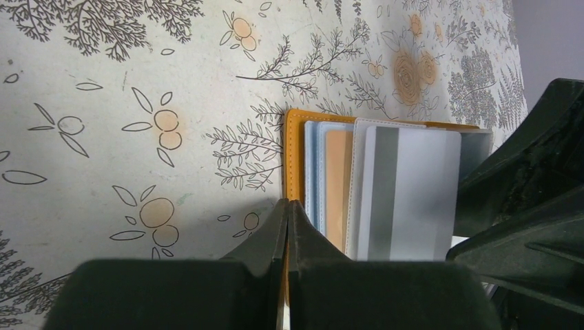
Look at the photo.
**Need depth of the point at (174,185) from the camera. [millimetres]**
approx. 119 millimetres

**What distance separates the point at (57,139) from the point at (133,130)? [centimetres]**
approx. 2 centimetres

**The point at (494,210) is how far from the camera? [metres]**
approx. 0.17 metres

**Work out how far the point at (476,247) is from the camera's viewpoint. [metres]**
approx. 0.13 metres

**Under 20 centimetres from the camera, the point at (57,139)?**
yes

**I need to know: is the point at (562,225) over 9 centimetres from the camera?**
yes

